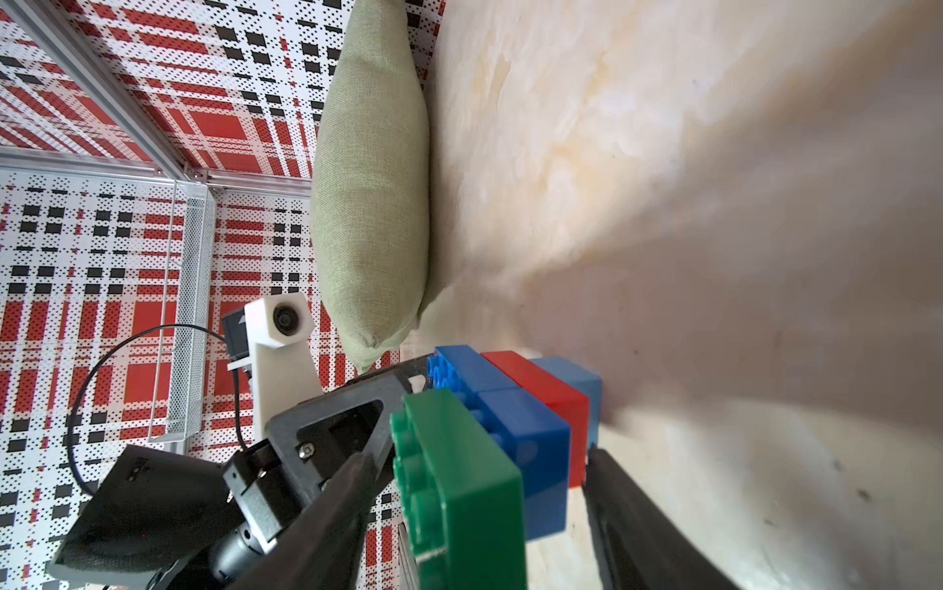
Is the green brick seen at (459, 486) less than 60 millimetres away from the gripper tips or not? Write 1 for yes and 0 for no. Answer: 1
